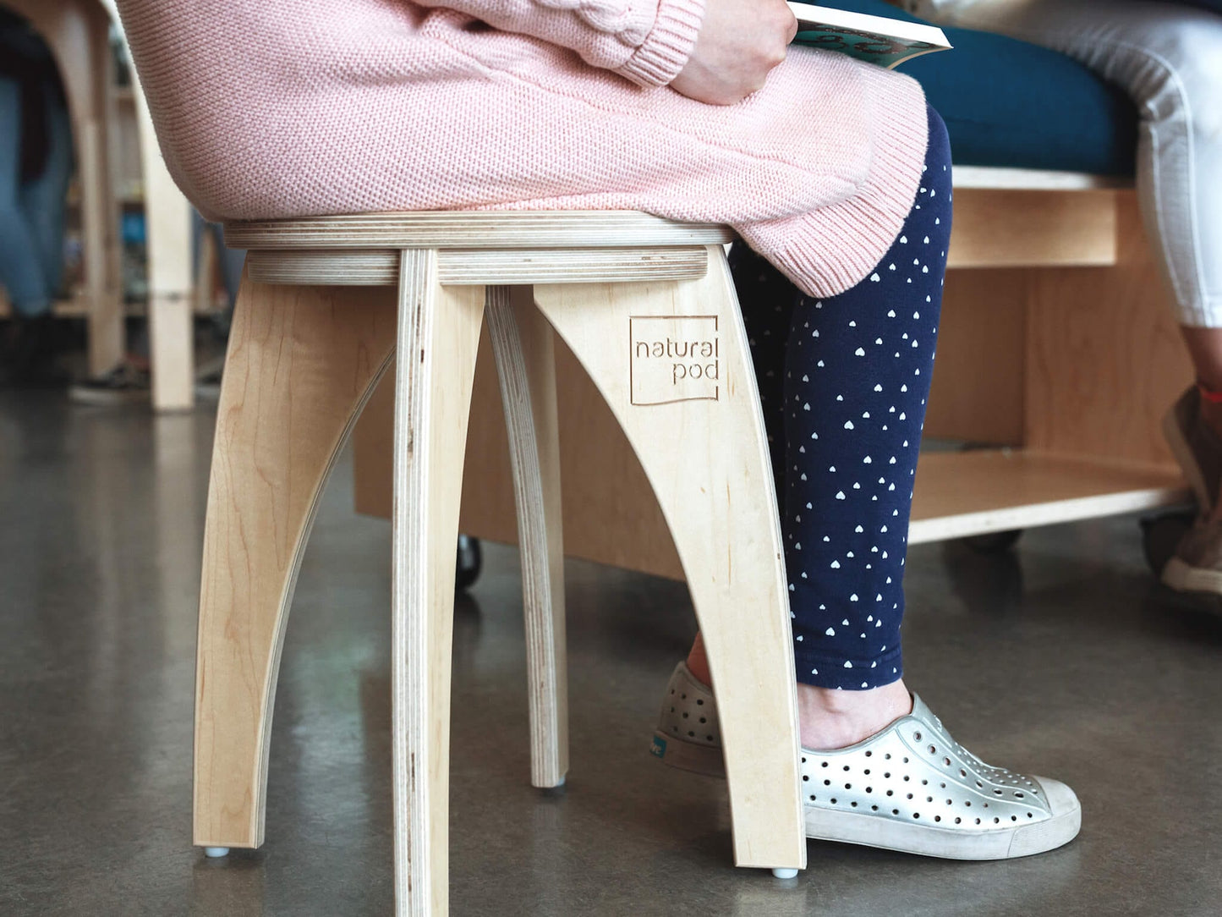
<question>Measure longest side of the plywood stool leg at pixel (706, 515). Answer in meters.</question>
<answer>I'd guess 0.351 meters.</answer>
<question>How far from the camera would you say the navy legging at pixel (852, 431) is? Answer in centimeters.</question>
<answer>It's roughly 123.3 centimeters from the lens.</answer>
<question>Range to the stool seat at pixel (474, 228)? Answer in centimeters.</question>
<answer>Its depth is about 108.4 centimeters.</answer>
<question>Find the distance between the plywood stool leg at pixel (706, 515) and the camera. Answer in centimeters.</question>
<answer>I'd say 117.4 centimeters.</answer>
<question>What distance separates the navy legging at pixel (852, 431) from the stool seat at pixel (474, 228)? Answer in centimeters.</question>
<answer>~28.9 centimeters</answer>
